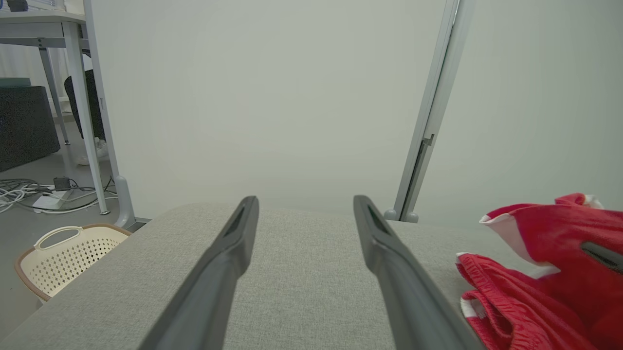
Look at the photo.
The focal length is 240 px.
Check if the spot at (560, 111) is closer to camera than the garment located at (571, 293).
No.
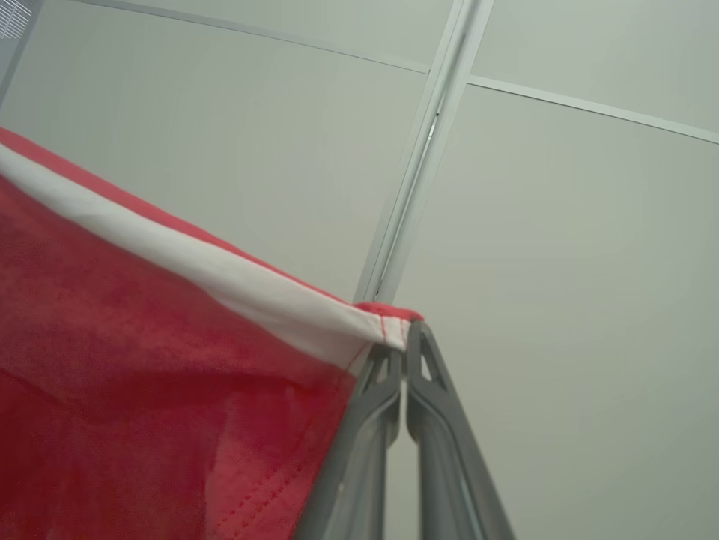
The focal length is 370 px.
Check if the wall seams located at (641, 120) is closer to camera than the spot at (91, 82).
Yes.
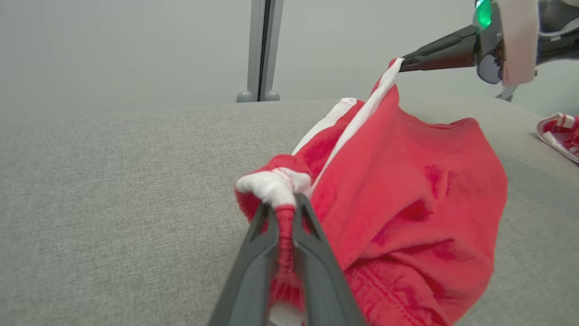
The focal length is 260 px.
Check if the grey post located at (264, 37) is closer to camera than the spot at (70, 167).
No.
